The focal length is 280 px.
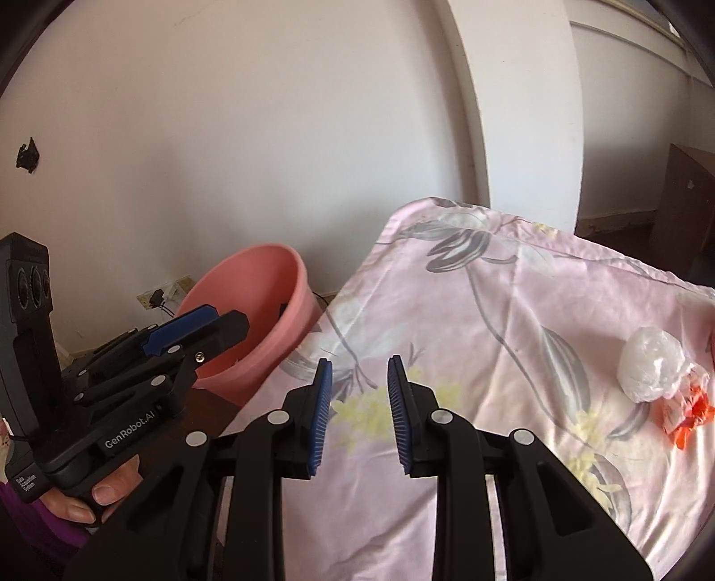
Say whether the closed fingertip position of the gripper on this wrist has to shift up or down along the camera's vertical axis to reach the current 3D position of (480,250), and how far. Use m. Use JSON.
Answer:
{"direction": "up", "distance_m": 0.084}

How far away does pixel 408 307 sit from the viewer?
10.45 inches

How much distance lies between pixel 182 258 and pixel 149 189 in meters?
0.282

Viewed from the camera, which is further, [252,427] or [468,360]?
[468,360]

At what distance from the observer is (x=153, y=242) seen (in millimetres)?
769

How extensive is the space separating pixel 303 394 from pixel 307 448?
26 mm

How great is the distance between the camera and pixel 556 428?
14.2 centimetres

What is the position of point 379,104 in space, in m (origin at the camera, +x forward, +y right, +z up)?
(0.501, 0.048, 0.419)

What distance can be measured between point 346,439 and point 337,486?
0.129 feet

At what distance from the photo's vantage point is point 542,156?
1.456 ft

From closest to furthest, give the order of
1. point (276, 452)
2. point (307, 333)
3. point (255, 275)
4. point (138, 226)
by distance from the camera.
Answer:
point (276, 452) → point (307, 333) → point (255, 275) → point (138, 226)

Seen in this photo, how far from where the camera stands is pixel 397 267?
0.304 metres

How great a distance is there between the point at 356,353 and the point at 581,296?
0.739 ft

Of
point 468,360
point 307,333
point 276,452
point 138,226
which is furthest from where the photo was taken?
point 138,226

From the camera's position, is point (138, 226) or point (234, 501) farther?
point (138, 226)

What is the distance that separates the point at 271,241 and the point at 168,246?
1.317 feet

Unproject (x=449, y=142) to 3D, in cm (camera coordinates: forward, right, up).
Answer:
(55.5, 21.7, 36.0)

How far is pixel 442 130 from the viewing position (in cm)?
53.4

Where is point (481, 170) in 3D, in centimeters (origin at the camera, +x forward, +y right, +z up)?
(53.3, 28.1, 28.2)

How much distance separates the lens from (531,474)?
0.160 ft

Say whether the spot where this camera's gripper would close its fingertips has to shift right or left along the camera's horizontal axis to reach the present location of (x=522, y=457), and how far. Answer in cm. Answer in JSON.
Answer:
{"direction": "right", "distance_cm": 4.4}

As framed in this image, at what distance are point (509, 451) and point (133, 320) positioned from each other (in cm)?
164.1

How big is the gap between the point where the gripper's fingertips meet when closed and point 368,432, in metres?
0.096

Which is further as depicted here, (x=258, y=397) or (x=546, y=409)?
(x=258, y=397)

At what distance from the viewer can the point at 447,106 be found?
1.603ft

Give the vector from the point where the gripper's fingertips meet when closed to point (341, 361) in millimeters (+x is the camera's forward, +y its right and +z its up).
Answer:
(115, -16, -24)

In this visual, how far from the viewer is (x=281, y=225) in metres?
0.744
